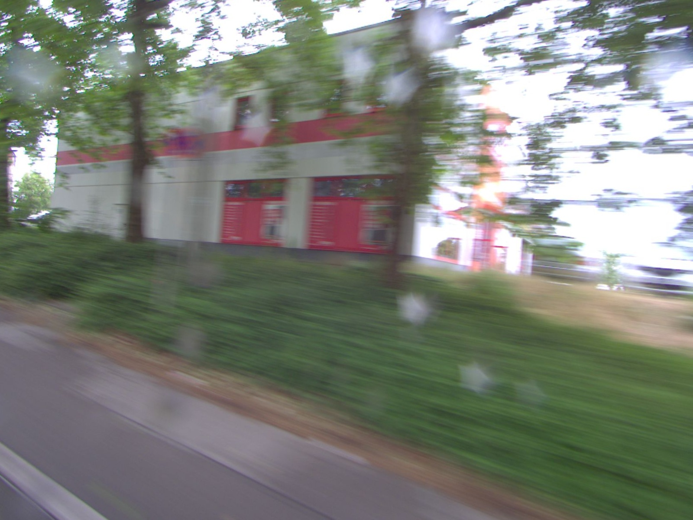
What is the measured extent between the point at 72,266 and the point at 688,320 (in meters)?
12.2

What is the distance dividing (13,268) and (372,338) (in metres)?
7.62

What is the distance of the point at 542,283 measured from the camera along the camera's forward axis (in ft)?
35.4

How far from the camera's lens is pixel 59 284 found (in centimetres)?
733

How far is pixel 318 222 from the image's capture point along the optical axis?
50.9 ft

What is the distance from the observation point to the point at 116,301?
595 centimetres

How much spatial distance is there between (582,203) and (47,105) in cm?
837

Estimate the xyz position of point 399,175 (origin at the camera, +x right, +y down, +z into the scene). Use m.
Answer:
(0.79, -1.21, 6.45)

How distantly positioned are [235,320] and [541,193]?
6042 millimetres

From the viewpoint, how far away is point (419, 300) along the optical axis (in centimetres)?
618

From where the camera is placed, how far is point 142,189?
10336mm

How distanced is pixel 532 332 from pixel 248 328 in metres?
3.50

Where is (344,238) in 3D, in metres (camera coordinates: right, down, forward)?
(-0.05, -0.74, 14.96)

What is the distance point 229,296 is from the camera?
560 cm

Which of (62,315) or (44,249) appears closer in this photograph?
(62,315)

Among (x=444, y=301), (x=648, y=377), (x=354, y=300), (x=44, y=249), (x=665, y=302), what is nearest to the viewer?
(x=648, y=377)

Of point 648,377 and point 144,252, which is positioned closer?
point 648,377

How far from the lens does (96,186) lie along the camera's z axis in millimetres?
22909

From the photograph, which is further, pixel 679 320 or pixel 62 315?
pixel 679 320

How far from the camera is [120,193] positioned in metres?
21.8

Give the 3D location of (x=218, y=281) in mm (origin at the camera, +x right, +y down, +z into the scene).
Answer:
(-2041, 340, 6765)

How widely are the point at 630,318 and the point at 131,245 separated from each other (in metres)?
11.3

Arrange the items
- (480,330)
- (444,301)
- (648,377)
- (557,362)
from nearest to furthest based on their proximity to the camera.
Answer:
(648,377) < (557,362) < (480,330) < (444,301)
